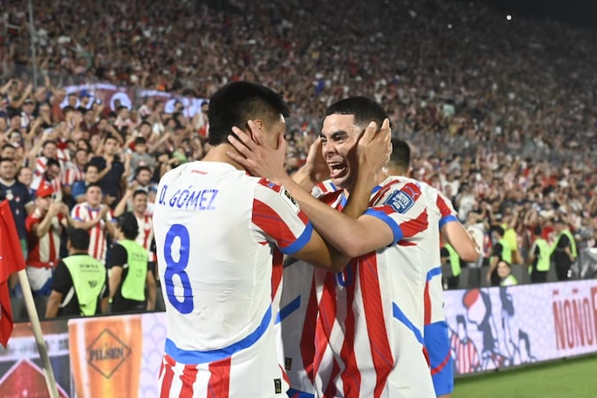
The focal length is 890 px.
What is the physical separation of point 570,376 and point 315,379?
8199mm

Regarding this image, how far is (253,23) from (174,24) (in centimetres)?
441

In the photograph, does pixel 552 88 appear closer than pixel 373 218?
No

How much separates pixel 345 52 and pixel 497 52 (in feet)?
35.6

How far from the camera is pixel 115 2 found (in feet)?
79.1

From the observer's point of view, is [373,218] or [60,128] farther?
[60,128]

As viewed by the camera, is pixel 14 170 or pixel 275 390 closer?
pixel 275 390

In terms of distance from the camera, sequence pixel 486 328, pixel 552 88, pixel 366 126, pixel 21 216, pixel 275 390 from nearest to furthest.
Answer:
pixel 275 390 < pixel 366 126 < pixel 21 216 < pixel 486 328 < pixel 552 88

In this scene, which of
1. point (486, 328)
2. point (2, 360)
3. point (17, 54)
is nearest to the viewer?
point (2, 360)

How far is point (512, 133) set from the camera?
101 feet

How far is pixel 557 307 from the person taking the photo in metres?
12.4

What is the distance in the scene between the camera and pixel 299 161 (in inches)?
582

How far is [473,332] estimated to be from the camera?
1094 centimetres

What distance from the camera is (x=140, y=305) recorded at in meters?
9.26

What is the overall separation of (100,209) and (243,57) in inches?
638

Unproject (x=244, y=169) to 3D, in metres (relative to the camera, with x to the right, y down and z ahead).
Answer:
(-0.20, -0.11, 3.32)

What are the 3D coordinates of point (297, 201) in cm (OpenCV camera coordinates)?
(0, 1, 326)

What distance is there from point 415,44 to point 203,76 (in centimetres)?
1522

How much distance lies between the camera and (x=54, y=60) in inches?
731

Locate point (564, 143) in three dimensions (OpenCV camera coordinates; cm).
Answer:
(969, -202, 3262)

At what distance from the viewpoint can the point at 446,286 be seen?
13253 mm

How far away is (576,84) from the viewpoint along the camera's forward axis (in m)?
39.7

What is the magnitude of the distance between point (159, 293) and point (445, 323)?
16.9 ft
